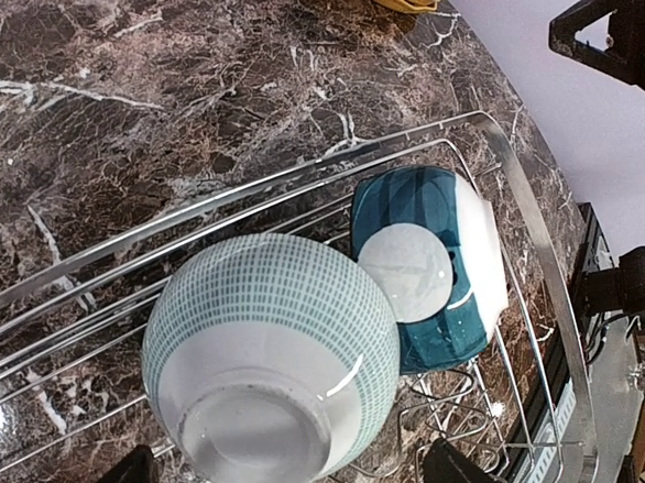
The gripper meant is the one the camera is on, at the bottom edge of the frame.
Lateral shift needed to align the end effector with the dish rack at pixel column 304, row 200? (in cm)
1.1 cm right
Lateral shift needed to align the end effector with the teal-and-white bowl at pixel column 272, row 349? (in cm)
0.6 cm left
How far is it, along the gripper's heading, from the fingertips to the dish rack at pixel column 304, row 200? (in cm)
19.4 cm
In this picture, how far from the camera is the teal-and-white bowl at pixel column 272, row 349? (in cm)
11.2 cm
